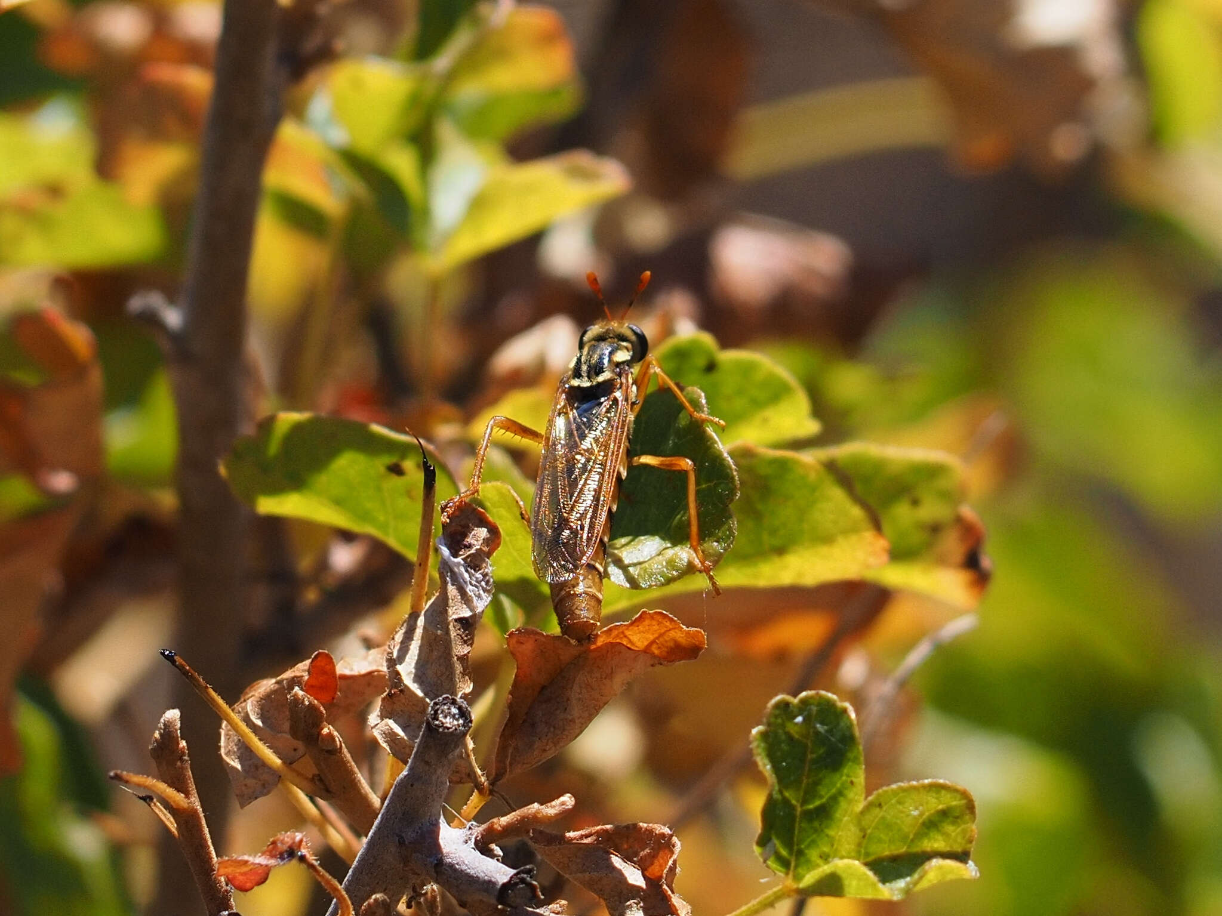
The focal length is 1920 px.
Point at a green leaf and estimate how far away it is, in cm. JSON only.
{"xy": [335, 477], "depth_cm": 9.5}
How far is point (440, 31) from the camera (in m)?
0.117
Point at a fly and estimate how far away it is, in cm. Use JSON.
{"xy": [591, 464], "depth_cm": 10.2}
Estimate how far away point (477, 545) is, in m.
0.082
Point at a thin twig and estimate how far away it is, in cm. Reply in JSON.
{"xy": [799, 684], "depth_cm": 10.9}
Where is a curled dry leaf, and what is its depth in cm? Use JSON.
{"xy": [440, 632], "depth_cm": 7.9}
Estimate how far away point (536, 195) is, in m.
0.117
